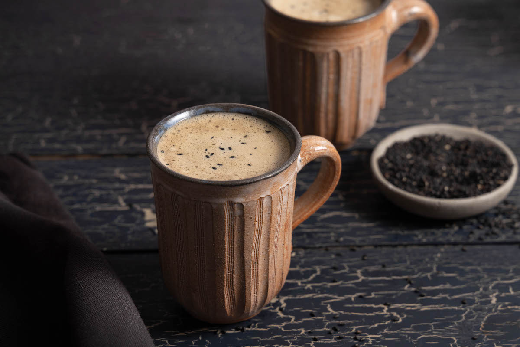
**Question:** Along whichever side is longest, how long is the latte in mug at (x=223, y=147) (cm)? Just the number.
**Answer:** 7.2

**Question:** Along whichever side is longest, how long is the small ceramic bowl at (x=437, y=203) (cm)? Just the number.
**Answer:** 9.3

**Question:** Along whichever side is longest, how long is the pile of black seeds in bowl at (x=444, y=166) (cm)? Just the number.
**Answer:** 8.9

